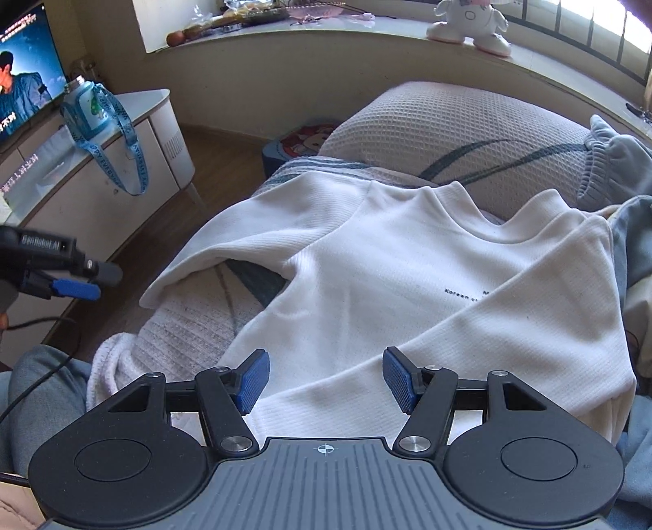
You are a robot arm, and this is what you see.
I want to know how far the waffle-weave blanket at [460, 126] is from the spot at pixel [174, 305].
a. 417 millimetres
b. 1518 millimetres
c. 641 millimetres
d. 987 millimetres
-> a. 417 millimetres
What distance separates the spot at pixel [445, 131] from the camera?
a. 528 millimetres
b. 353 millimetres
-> b. 353 millimetres
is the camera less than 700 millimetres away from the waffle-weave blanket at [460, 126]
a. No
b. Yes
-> b. Yes
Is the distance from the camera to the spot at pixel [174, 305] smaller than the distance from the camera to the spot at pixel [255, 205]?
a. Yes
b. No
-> a. Yes
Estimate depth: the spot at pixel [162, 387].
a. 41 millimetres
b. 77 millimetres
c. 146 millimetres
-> b. 77 millimetres
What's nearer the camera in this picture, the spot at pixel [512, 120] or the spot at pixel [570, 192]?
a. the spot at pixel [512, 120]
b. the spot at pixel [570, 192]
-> b. the spot at pixel [570, 192]
